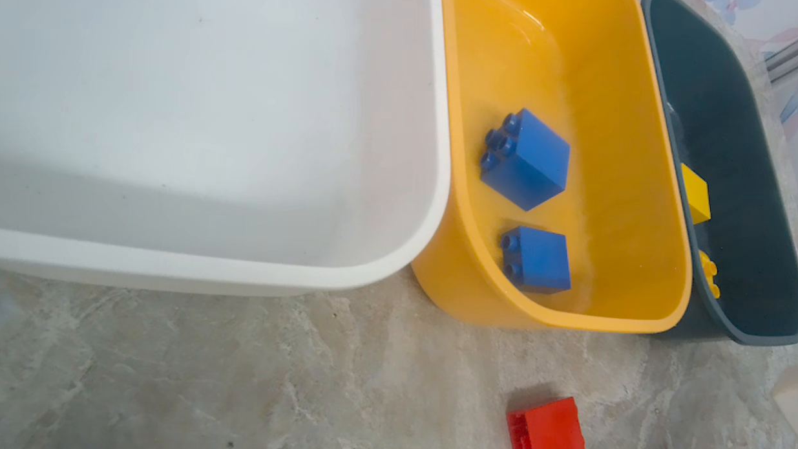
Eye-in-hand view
As far as I can tell, the square yellow lego at (705, 214) is 344 mm from the camera.
Width-wise, the blue lego at (525, 163) comes in at 53 mm.
The distance from the camera to the dark teal container at (757, 314) comes out to 348 mm.
The estimated distance from the white tub at (141, 76) to the square yellow lego at (705, 214) is 370 mm.
